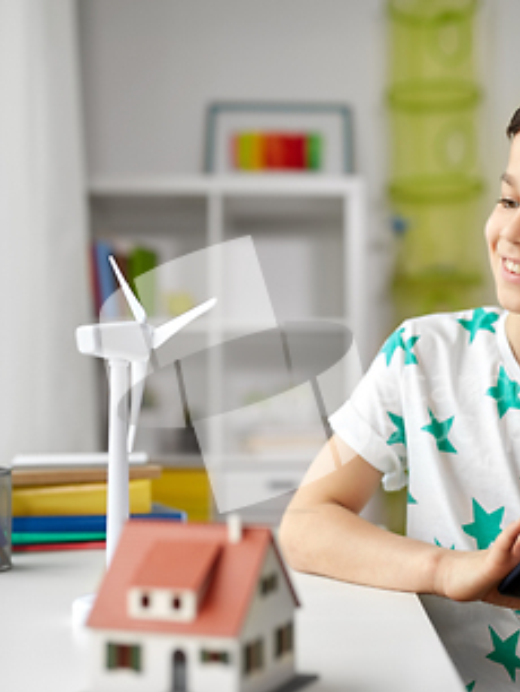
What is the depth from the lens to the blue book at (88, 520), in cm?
100.4
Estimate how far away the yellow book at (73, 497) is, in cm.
101.5
